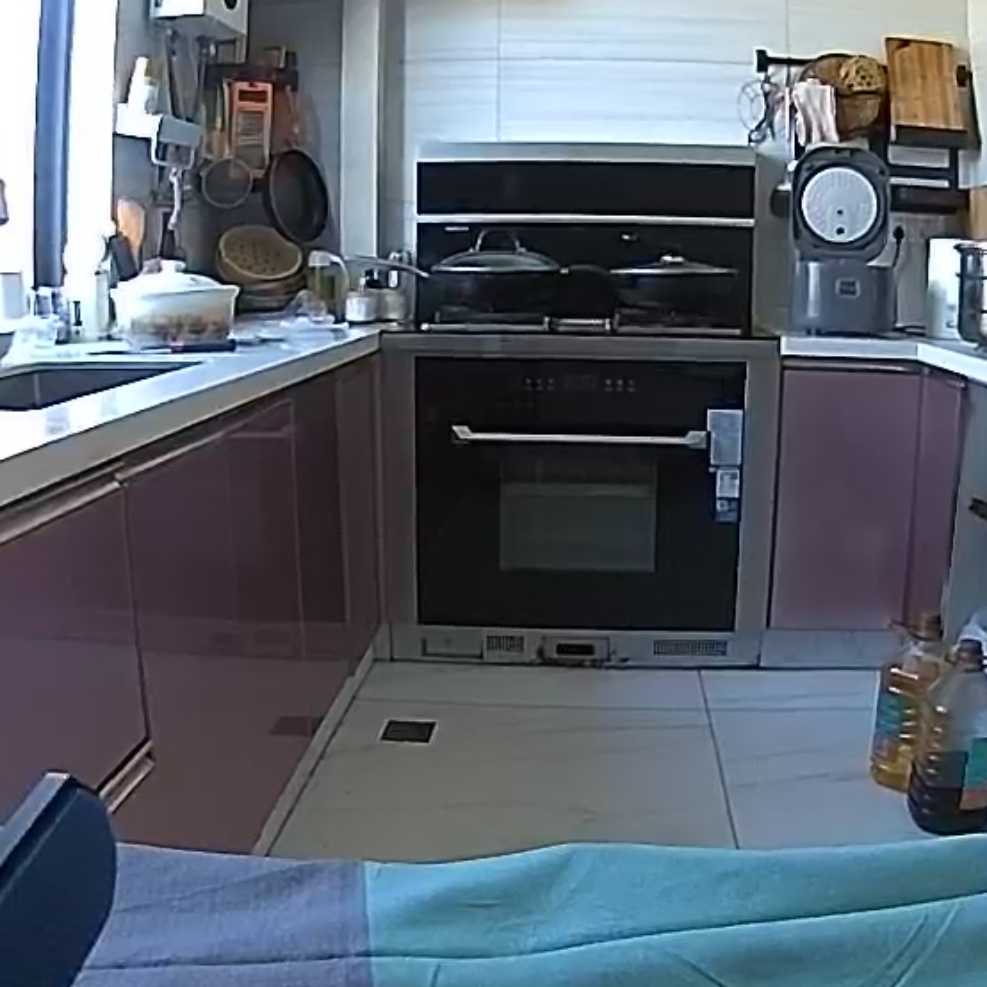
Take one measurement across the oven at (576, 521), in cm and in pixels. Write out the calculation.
True size ≈ 76.9 cm
Endpoints: (574, 663), (580, 335)
Apparent size = sqrt((580 - 574)^2 + (663 - 335)^2) = 328 px
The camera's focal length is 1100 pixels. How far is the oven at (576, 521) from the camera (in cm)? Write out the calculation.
Distance = focal length * true size / apparent size = 1100 * 76.9 / 328 = 257.9 cm
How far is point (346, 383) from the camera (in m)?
2.279
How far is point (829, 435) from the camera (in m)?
2.449
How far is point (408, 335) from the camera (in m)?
2.472
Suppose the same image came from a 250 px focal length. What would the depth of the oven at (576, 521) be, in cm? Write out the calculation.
Distance = focal length * true size / apparent size = 250 * 76.9 / 328 = 58.6 cm
